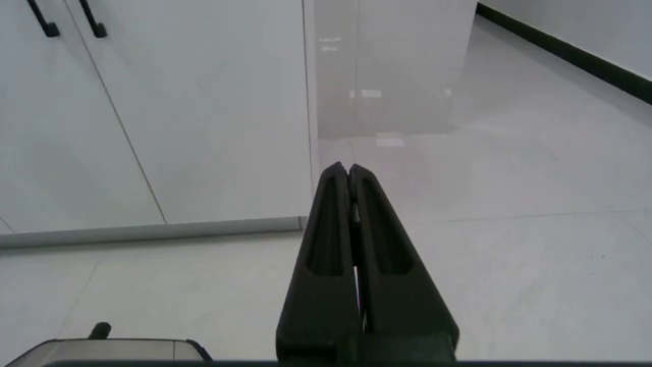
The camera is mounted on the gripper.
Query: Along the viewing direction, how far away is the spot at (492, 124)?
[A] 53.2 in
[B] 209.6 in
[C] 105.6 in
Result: A
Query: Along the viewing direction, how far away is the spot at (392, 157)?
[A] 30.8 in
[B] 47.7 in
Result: B
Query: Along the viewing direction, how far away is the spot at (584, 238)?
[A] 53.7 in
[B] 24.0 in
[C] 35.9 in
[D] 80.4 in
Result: C
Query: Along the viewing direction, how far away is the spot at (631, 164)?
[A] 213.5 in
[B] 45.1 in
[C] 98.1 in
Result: B
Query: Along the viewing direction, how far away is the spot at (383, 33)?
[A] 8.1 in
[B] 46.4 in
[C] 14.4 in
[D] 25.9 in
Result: B
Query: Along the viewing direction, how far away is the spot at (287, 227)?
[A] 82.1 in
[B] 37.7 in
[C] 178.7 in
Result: B
